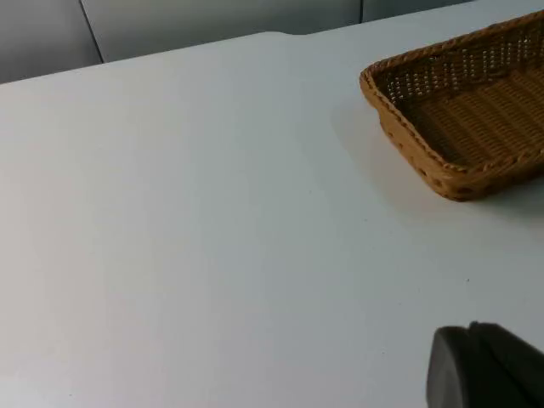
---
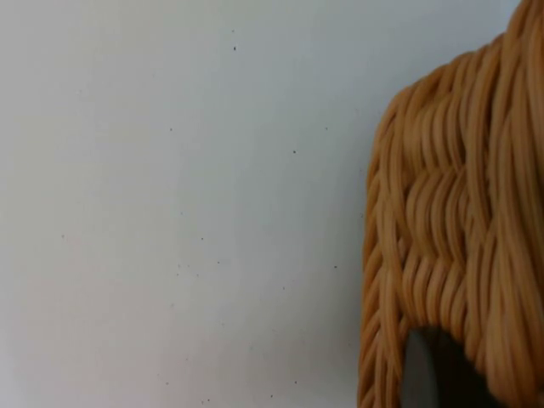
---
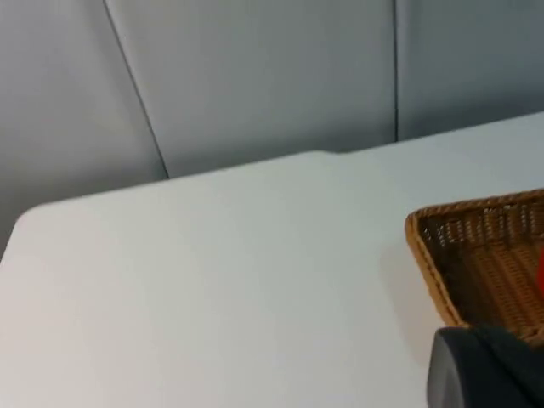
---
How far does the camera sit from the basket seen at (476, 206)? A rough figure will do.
The z-distance from the camera to the basket seen at (476, 206) is 58 cm.
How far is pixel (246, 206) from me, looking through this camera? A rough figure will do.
The picture puts pixel (246, 206) at a depth of 74 cm.
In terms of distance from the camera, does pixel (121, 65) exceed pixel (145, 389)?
Yes
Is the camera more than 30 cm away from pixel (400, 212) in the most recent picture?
Yes
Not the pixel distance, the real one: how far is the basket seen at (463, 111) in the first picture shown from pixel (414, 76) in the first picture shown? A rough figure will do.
distance from the basket seen at (463, 111) in the first picture shown to pixel (414, 76) in the first picture shown is roughly 7 cm
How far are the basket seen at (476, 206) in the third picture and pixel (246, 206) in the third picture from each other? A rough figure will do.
The basket seen at (476, 206) in the third picture and pixel (246, 206) in the third picture are 31 cm apart.
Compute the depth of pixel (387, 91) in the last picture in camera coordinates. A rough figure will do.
Pixel (387, 91) in the last picture is at a depth of 82 cm.
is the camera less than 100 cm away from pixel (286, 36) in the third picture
Yes
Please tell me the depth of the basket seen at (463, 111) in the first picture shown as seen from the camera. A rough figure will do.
The estimated depth of the basket seen at (463, 111) in the first picture shown from the camera is 59 cm.
